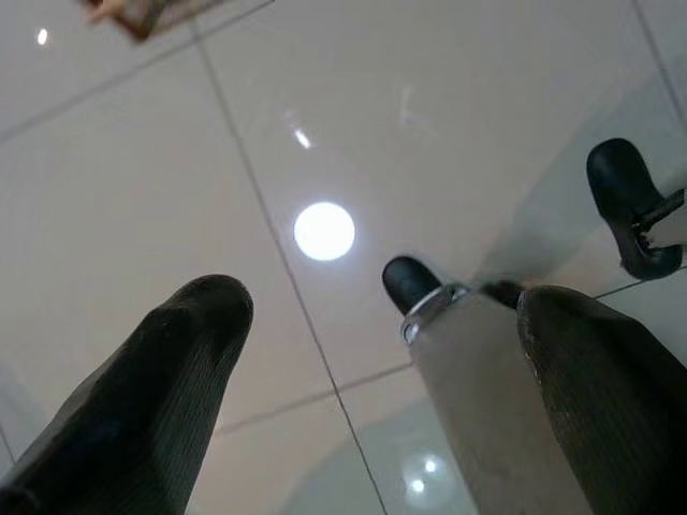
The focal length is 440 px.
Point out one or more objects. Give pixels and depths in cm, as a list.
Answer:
- tiles (324, 230): 65.8 cm

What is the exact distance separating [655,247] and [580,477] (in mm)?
616

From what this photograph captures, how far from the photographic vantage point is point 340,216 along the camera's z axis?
65.4 centimetres

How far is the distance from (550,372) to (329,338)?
0.593 metres

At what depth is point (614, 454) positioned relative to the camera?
0.221 ft

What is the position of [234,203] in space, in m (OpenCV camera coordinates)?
(-0.174, -0.084, 0.668)

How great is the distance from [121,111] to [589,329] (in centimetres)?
76.1

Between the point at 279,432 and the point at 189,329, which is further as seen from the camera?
the point at 279,432

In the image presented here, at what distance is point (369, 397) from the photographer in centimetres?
65.2

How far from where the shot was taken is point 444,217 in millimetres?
634

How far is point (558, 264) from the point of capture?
2.071 feet

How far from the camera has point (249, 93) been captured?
65.1cm

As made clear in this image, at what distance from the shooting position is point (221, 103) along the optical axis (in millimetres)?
657

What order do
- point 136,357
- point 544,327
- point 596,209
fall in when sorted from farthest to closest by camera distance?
point 596,209, point 544,327, point 136,357

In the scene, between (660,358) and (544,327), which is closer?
(660,358)

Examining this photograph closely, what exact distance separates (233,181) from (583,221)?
0.516 metres

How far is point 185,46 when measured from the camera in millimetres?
655

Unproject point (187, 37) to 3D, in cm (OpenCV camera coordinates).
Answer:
(-24.3, -33.5, 65.4)
